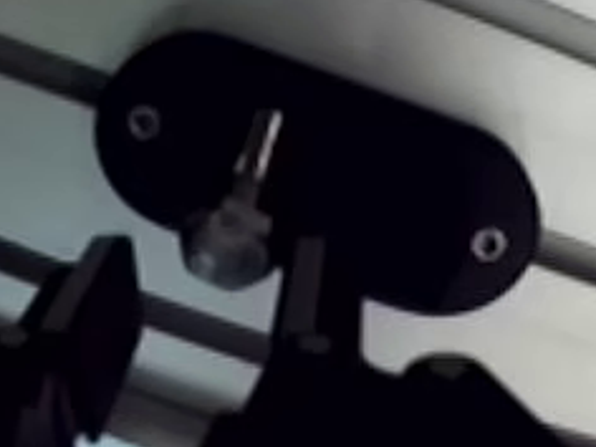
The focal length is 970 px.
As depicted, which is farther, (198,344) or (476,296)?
(198,344)

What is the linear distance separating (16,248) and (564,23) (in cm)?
14.6

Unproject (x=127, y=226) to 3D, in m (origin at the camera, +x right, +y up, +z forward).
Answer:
(-0.041, -0.001, 0.232)

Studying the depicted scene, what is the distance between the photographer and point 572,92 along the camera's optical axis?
0.698 feet

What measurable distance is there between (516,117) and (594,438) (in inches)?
3.87

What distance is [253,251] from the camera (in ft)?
0.590

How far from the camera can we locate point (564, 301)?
0.232 meters

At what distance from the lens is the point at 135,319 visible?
0.596ft

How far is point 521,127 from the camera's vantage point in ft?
0.712

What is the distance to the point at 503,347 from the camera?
9.34 inches

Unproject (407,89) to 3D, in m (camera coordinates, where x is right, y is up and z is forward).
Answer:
(0.025, 0.030, 0.216)

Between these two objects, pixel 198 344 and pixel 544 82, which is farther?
pixel 198 344

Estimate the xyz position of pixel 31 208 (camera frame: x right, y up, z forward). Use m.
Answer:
(-0.066, 0.003, 0.232)

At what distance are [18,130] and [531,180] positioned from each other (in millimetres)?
121

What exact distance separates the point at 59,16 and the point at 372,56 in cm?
7.2

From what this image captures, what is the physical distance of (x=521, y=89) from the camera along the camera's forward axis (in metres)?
0.214

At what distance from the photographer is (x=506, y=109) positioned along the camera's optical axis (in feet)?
0.708

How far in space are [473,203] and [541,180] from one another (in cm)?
2.0

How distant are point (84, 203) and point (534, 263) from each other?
11.0 centimetres

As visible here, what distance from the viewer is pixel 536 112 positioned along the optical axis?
0.215 m
